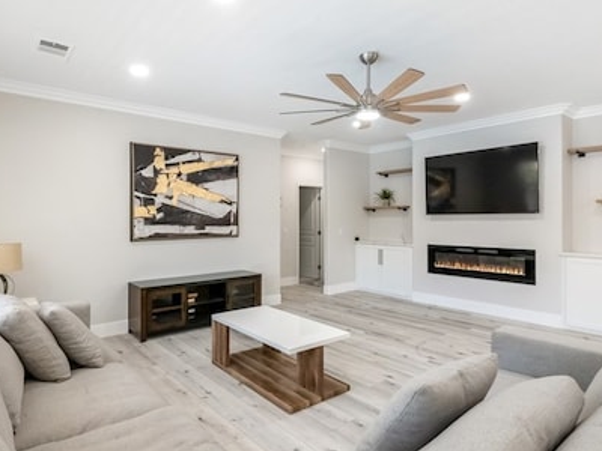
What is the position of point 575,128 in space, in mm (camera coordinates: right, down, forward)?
(3411, -1213, 4997)

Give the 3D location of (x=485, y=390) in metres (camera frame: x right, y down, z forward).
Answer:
(0.63, 0.56, 1.37)

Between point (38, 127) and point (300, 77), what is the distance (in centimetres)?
266

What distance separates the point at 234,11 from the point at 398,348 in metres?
3.35

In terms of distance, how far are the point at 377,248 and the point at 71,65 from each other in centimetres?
505

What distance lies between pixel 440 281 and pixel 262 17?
15.1 feet

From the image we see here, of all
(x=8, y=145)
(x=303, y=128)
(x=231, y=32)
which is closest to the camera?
(x=231, y=32)

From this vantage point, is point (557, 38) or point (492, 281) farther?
point (492, 281)

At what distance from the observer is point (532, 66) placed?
3487 mm

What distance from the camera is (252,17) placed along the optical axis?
2.56m

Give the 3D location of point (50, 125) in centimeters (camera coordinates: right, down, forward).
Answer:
(-255, -102, 398)

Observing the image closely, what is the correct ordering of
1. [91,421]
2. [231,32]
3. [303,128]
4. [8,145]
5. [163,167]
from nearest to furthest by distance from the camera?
[91,421] < [231,32] < [8,145] < [163,167] < [303,128]

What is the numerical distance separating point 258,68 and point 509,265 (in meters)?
4.05

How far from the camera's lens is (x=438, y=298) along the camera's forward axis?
5.92 meters

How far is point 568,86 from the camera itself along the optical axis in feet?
13.2

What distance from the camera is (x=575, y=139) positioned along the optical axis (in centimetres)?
500

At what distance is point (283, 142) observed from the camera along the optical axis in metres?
6.84

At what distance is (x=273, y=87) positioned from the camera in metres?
3.92

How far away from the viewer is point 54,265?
4018 millimetres

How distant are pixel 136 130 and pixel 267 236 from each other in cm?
226

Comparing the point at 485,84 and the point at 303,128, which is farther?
the point at 303,128

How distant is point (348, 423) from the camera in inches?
103

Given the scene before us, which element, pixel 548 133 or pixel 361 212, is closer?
pixel 548 133
